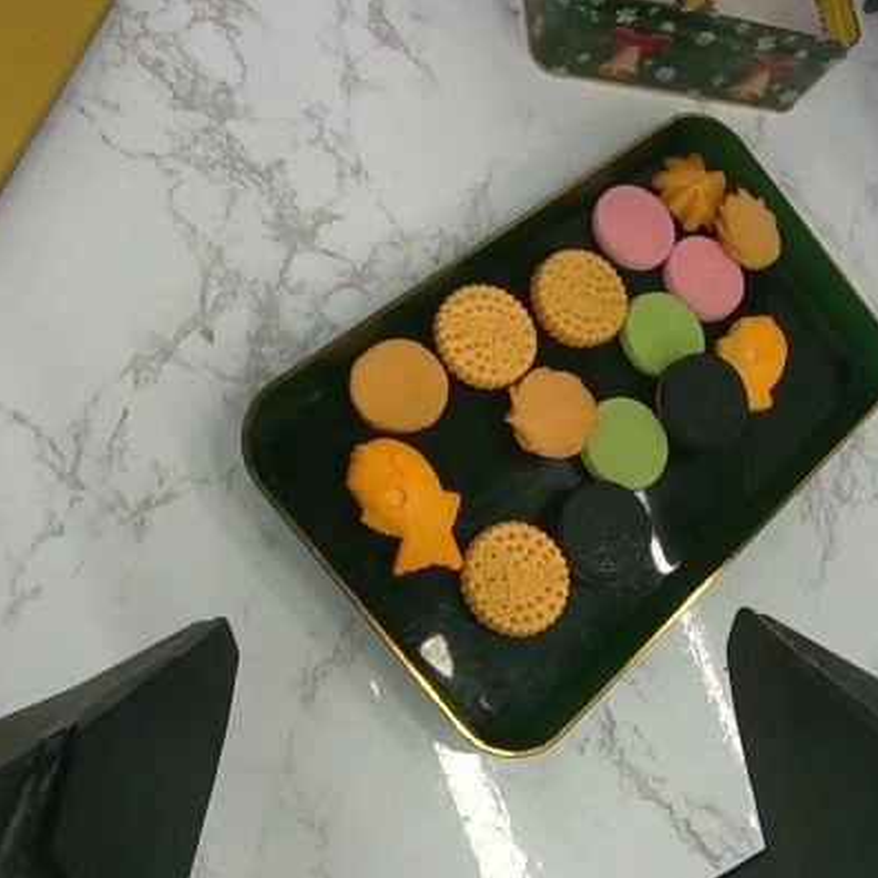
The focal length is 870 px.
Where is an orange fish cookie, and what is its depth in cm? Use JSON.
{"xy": [393, 482], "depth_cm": 35.0}
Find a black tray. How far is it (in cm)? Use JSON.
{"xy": [515, 692], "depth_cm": 36.7}
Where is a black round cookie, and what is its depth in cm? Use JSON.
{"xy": [604, 526], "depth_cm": 38.3}
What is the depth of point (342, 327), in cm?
37.8
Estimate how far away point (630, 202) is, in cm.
43.2
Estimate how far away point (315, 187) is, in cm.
38.8
